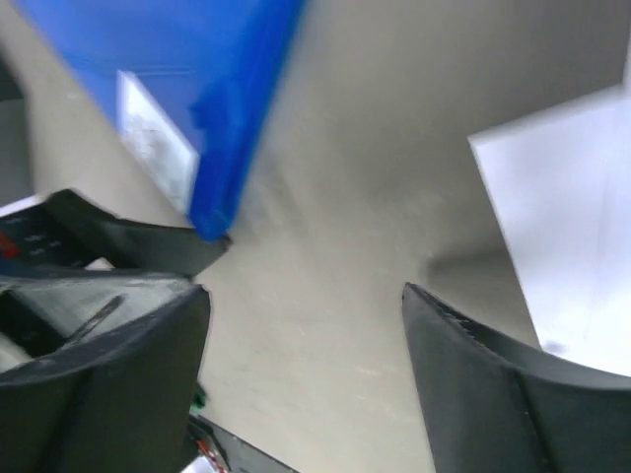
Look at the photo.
[request] Give the depth of the spot at <197, 46> relative to the camera. [centimeters] No need to be exact.
[reply] That's 18 cm.
[request] How far is the spot at <582, 44> from where the picture was taken in centimeters? No need to be exact.
[reply] Around 9 cm.
[request] Please estimate how far the spot at <502, 304> lies from the spot at <197, 46>. [centimeters] No need to be exact.
[reply] ~18 cm
[request] How far back from the lens is the spot at <316, 243> in centimeters? No need to be exact.
[reply] Estimated at 19 cm.
